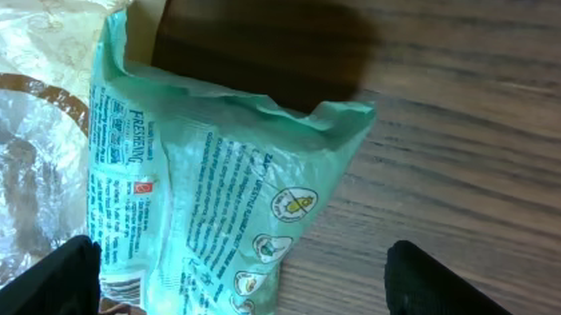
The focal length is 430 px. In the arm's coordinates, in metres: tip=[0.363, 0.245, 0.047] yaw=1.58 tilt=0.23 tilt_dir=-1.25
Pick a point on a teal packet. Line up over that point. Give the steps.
Teal packet: at (219, 168)
Going straight down, the gripper lands at: (265, 213)
Gap right in the image ≈ -0.011 m
Gap up in the image ≈ 0.013 m
Image right, in the arm's axes = (cos(yaw), sin(yaw)) = (cos(1.58), sin(1.58)) = (-0.009, 1.000)
Image up, in the arm's axes = (-sin(yaw), cos(yaw)) = (-1.000, -0.009)
Move = gap right × image right + gap up × image up = -0.011 × (-0.009, 1.000) + 0.013 × (-1.000, -0.009) = (-0.013, -0.011) m
Goal = tip + move = (0.363, 0.245) + (-0.013, -0.011) = (0.350, 0.234) m
Length of the move = √((-0.013)² + (-0.011)²) = 0.017 m
Lined up already (within 0.02 m)? 0.017 < 0.02, so yes
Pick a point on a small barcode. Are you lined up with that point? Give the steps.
Small barcode: at (120, 291)
Going straight down, the gripper lands at: (265, 213)
Gap right in the image ≈ -0.044 m
Gap up in the image ≈ -0.041 m
Image right, in the arm's axes = (cos(yaw), sin(yaw)) = (cos(1.58), sin(1.58)) = (-0.009, 1.000)
Image up, in the arm's axes = (-sin(yaw), cos(yaw)) = (-1.000, -0.009)
Move = gap right × image right + gap up × image up = -0.044 × (-0.009, 1.000) + (-0.041) × (-1.000, -0.009) = (0.041, -0.044) m
Goal = tip + move = (0.363, 0.245) + (0.041, -0.044) = (0.404, 0.201) m
Length of the move = √(0.041² + (-0.044)²) = 0.060 m
Lined up (within 0.02 m)? 0.060 ≥ 0.02, so no
